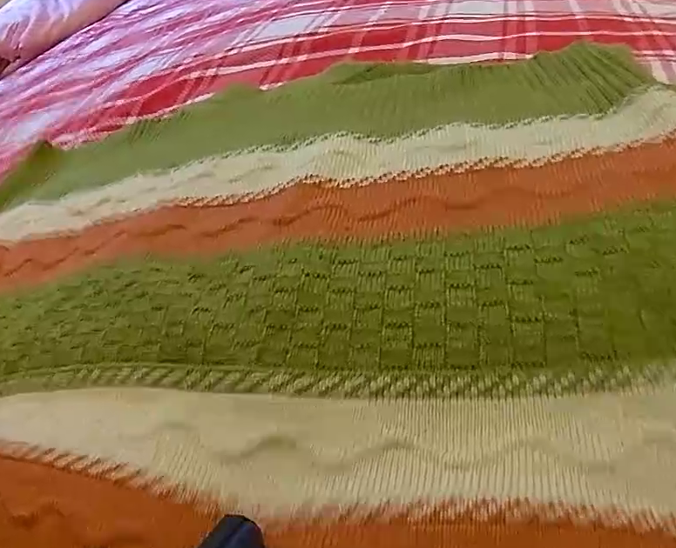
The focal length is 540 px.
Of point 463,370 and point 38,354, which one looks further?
point 38,354

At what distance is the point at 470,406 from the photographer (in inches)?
4.88

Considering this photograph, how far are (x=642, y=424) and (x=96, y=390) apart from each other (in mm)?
158

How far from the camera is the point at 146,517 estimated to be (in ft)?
0.398

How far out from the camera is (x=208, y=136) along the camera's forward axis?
27.2 centimetres

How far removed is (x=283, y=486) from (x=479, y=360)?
2.30 inches

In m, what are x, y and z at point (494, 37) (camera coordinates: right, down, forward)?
(0.096, -0.167, 0.336)

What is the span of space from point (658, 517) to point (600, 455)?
0.066 ft

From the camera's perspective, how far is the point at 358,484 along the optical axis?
118mm

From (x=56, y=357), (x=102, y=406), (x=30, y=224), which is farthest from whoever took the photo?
(x=30, y=224)

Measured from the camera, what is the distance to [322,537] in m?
0.111

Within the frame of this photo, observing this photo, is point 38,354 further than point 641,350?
Yes

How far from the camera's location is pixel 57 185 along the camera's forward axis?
0.296 metres

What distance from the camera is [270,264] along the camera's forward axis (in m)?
0.171

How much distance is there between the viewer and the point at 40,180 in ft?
1.056

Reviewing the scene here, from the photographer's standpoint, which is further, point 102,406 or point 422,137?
point 422,137

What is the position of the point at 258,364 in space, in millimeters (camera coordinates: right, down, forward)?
(-23, 24, 148)

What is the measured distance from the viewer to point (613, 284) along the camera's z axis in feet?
0.420

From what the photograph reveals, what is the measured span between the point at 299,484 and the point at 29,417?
10.6cm

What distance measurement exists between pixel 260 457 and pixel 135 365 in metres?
0.058

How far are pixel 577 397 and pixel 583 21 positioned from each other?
1.123 feet

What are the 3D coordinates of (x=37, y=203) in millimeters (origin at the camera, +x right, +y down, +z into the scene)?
(-179, -47, 279)

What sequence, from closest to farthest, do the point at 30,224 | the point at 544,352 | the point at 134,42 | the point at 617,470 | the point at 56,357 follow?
1. the point at 617,470
2. the point at 544,352
3. the point at 56,357
4. the point at 30,224
5. the point at 134,42
